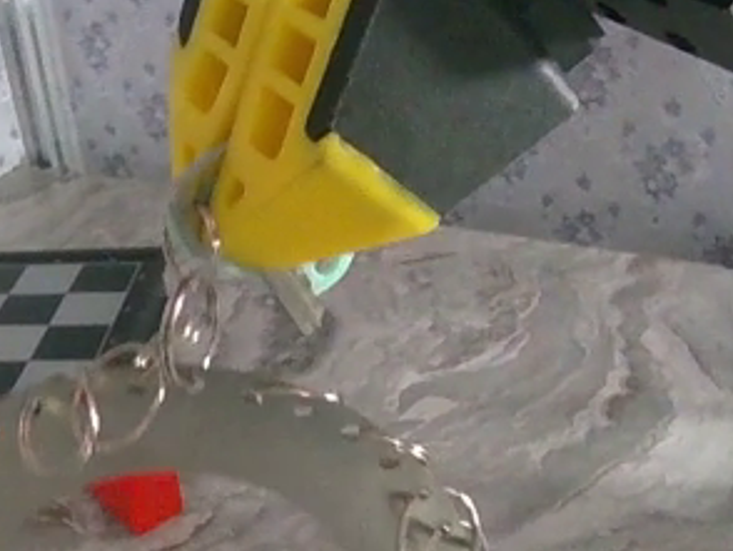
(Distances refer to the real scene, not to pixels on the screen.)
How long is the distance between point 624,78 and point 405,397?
1.058 feet

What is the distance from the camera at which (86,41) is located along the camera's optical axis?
3.081 feet

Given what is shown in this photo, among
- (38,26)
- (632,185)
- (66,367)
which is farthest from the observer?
(38,26)

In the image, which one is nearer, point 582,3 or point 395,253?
point 582,3

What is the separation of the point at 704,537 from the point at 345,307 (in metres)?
0.28

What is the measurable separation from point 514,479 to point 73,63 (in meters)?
0.66

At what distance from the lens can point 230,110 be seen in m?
0.17

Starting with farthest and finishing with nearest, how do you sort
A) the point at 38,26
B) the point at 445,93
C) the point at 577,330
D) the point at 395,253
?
the point at 38,26 > the point at 395,253 > the point at 577,330 > the point at 445,93

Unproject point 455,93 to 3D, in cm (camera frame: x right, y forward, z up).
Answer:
(1.4, 16.6, 2.9)

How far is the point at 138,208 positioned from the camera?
83.0 centimetres

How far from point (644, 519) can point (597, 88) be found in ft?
1.26

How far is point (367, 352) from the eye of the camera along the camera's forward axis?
0.62 metres

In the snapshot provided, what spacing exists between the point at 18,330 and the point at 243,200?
0.45 m

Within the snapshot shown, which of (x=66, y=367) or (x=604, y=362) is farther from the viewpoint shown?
(x=604, y=362)

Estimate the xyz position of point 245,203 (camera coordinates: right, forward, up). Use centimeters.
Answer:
(-2.1, 16.9, 1.2)

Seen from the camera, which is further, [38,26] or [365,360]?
[38,26]

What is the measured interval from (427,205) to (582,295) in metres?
0.51

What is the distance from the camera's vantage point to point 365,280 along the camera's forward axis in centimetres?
70.0

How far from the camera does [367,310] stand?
0.66 m

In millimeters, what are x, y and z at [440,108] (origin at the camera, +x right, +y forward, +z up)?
(12, 165, 27)

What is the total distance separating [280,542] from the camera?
0.47 metres

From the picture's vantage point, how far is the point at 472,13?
159mm

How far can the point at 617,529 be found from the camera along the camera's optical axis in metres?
0.47
